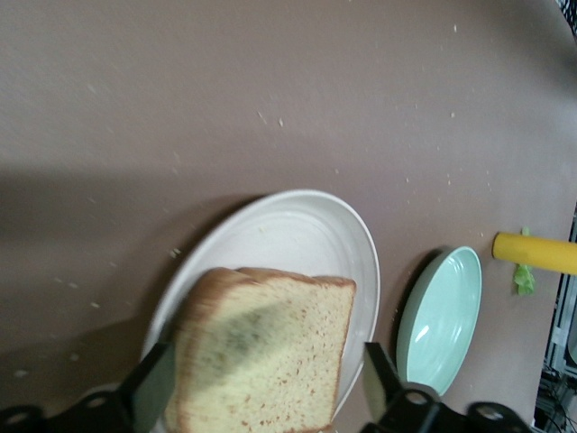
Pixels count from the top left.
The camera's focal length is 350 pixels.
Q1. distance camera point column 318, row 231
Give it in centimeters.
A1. 25.2 centimeters

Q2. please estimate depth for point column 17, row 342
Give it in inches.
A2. 5.9 inches

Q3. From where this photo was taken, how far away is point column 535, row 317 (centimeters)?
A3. 97.4 centimeters

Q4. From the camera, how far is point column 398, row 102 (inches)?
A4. 12.5 inches

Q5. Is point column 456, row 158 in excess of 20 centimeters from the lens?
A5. Yes

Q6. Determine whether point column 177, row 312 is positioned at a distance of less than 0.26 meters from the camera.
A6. Yes

